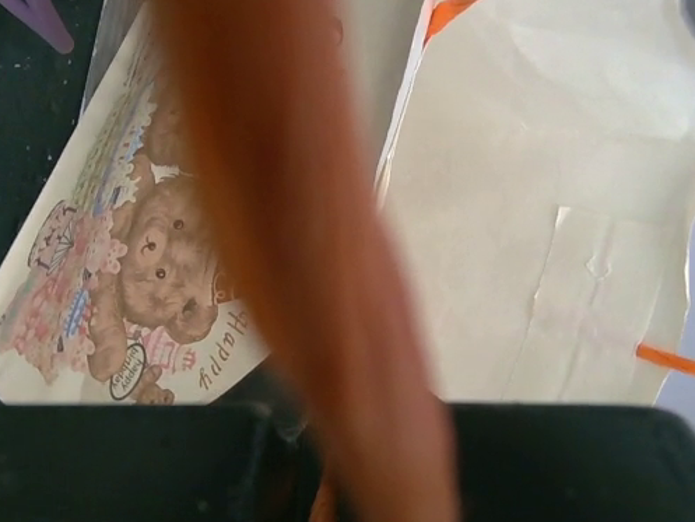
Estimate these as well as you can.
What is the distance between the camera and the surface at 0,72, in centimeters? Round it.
27 centimeters
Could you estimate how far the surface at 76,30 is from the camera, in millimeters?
285 millimeters
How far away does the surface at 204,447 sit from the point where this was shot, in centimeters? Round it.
3 centimeters
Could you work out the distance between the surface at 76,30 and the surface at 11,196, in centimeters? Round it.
9 centimeters
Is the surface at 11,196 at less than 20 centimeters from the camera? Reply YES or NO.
NO
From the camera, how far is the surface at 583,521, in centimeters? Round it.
3 centimeters
